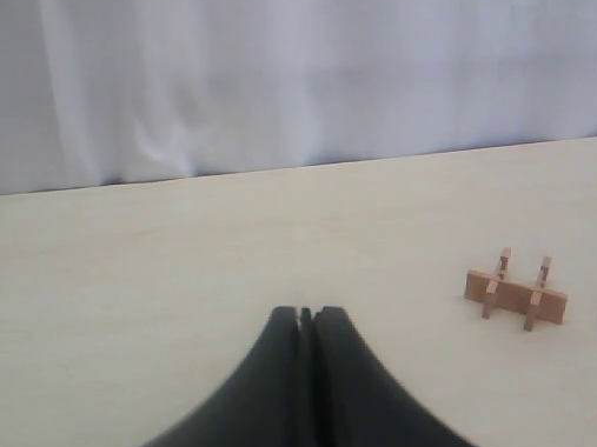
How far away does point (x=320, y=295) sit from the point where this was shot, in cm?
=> 46.9 cm
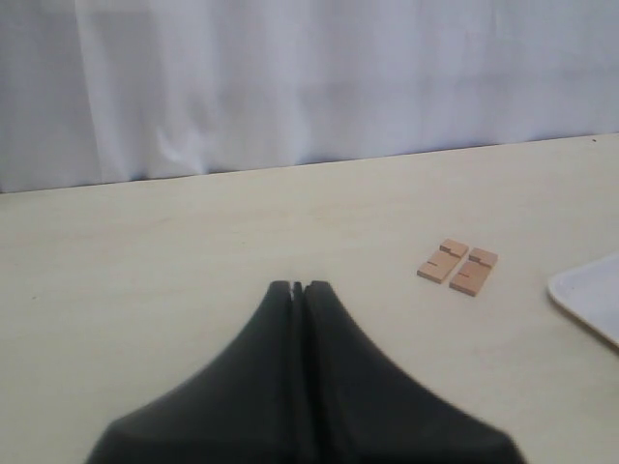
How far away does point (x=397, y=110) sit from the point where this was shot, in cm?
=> 68.5 cm
